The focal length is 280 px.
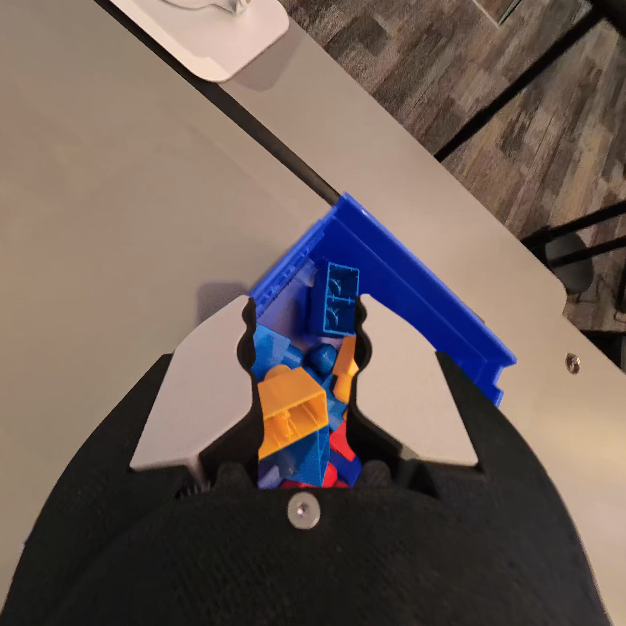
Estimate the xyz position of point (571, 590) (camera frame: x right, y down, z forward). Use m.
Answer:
(0.041, 0.044, 0.045)

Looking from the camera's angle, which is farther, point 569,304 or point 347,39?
point 569,304

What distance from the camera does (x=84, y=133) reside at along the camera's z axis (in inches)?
10.29

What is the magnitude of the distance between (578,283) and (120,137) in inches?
79.38

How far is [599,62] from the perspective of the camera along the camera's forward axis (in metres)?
2.214

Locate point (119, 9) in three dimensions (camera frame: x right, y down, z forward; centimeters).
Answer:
(-19.9, -31.2, 28.7)

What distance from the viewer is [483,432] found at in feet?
0.225

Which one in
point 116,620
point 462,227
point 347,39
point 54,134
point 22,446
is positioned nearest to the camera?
point 116,620

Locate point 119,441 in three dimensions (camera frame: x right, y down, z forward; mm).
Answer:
(-45, 30, 65)

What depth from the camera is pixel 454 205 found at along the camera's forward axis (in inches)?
16.00

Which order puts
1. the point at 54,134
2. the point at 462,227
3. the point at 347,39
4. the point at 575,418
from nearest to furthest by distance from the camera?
1. the point at 54,134
2. the point at 462,227
3. the point at 575,418
4. the point at 347,39

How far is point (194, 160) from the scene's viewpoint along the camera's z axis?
29.2cm

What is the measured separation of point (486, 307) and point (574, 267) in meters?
1.650

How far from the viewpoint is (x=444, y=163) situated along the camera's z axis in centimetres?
144.8

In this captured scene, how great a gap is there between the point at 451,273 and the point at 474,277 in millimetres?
40

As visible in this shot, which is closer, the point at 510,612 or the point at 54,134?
the point at 510,612

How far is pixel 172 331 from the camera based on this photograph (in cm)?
25.9

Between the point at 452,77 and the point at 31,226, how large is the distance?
2.107 m

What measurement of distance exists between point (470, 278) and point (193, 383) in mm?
407

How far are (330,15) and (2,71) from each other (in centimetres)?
171.0

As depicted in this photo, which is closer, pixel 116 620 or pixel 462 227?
pixel 116 620

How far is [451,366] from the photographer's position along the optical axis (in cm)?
8.8

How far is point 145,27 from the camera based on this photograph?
29.3cm
